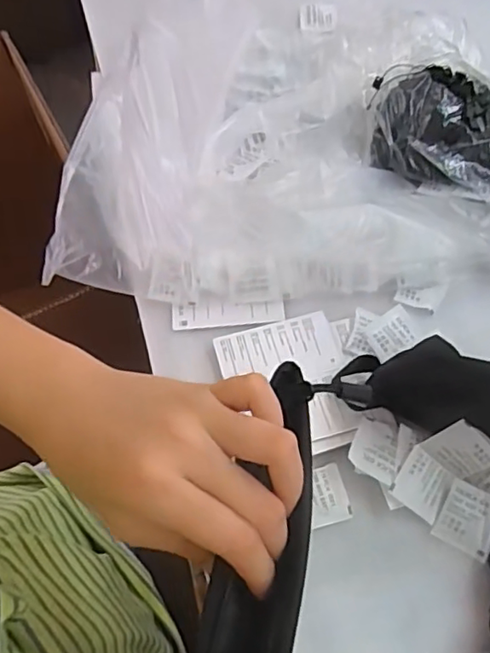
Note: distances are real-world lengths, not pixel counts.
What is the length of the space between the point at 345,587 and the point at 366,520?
0.149 ft

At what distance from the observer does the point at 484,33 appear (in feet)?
2.015

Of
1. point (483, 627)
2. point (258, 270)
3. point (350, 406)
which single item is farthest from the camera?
point (258, 270)

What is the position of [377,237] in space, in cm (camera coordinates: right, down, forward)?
(9.9, -6.5, 42.9)

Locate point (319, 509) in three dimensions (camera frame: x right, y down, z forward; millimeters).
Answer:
(51, 124, 390)

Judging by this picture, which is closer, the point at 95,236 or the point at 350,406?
the point at 350,406

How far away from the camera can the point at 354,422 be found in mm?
412

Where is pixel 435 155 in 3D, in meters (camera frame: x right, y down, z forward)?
(0.161, -0.143, 0.489)

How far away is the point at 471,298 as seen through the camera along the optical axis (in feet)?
1.544

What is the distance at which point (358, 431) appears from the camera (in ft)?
1.328

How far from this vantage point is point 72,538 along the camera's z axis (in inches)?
15.51

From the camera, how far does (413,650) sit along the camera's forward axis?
35.4 cm

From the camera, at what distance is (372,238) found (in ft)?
1.412

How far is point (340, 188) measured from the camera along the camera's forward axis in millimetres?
472

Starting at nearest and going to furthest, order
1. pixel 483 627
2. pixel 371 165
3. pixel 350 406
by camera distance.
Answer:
pixel 483 627
pixel 350 406
pixel 371 165

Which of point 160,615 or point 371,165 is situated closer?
point 160,615

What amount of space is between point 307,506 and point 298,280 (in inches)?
9.90

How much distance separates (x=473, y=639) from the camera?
35.3cm

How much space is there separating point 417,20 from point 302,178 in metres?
0.280

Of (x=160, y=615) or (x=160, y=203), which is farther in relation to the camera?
(x=160, y=203)

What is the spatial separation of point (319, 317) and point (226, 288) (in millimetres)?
77

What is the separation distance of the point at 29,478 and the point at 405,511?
280 mm

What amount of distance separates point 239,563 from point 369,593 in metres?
0.188
